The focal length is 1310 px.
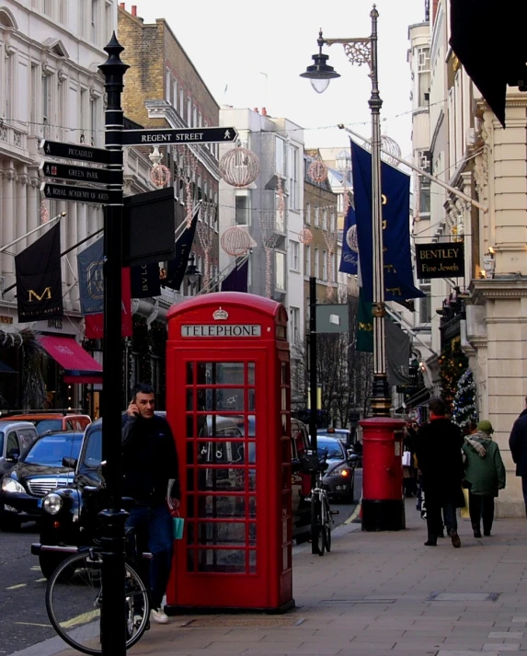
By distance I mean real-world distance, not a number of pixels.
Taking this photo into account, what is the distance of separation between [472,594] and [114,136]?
6028 mm

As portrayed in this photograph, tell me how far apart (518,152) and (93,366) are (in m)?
22.6

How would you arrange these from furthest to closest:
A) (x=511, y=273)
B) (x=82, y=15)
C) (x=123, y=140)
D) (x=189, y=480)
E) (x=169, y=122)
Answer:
(x=169, y=122)
(x=82, y=15)
(x=511, y=273)
(x=189, y=480)
(x=123, y=140)

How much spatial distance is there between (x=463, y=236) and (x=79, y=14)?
72.7ft

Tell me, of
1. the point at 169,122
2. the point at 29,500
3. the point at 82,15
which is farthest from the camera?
the point at 169,122

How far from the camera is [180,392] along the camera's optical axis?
35.1 feet

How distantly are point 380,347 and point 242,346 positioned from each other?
11.2 m

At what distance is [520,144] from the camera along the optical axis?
24453 millimetres

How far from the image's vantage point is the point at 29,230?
42.5 metres

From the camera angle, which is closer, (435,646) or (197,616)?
(435,646)

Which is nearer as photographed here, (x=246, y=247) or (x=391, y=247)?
(x=391, y=247)

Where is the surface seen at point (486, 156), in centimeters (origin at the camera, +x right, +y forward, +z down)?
(452, 2653, -347)

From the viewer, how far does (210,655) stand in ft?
29.0

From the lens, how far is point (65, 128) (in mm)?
45781

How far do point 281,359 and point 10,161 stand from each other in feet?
105

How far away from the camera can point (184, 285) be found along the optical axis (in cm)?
6562

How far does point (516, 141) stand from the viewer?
24.5m

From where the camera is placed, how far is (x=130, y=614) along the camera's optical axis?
361 inches

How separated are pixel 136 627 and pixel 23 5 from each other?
36.8m

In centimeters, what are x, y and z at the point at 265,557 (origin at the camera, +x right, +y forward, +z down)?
(1, 1062, 186)

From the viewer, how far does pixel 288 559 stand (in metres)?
11.1

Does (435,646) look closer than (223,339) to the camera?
Yes

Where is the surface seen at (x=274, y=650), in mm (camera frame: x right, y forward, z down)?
(76, 9039, 2226)
